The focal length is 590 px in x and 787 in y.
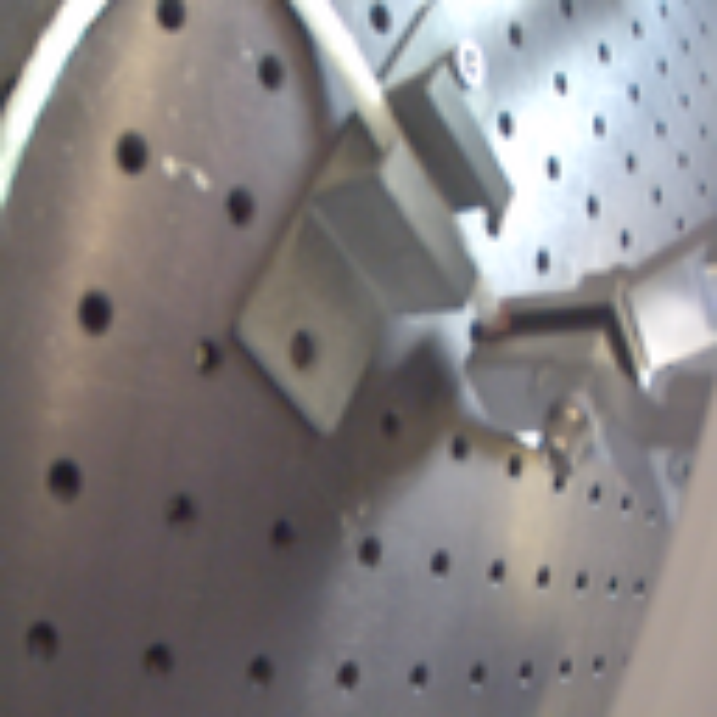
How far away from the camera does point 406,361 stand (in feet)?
0.502

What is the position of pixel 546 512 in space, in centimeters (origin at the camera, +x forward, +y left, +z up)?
(19.1, -6.2, -3.8)

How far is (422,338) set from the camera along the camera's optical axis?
0.512 feet

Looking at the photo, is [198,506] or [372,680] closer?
[198,506]

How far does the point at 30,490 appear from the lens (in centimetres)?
10.0

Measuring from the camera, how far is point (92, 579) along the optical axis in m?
0.107

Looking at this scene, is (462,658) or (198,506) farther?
(462,658)

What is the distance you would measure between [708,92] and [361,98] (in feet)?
0.836

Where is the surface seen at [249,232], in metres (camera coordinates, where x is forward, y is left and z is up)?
(0.126, 0.025, 0.021)

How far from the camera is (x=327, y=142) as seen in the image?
5.40 inches

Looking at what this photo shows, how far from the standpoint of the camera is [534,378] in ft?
0.389

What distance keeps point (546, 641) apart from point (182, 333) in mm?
151

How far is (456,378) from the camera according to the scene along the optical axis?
0.538 feet

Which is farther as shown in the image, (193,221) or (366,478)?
(366,478)

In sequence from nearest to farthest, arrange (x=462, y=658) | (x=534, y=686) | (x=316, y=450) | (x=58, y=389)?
(x=58, y=389), (x=316, y=450), (x=462, y=658), (x=534, y=686)

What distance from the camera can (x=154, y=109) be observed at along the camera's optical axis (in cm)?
11.2

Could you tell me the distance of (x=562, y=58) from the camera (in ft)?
0.635

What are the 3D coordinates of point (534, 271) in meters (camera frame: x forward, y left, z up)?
(0.184, -0.055, 0.022)

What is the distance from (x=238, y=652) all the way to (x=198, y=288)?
6.2cm

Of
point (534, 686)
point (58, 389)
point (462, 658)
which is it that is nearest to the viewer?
point (58, 389)

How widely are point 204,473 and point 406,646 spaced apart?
0.071 metres

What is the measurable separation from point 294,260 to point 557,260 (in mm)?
102

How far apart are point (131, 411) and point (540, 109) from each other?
0.483 ft
